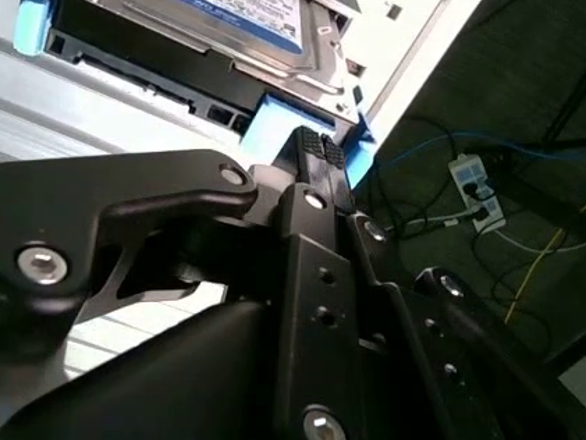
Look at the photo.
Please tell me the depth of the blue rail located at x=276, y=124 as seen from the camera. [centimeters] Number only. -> 17.7
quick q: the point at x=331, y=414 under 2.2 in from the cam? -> nope
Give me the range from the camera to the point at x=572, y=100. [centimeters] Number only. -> 120.9
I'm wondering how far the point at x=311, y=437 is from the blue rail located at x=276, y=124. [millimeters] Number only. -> 126
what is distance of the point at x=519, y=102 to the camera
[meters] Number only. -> 1.230
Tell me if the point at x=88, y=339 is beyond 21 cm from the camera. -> yep
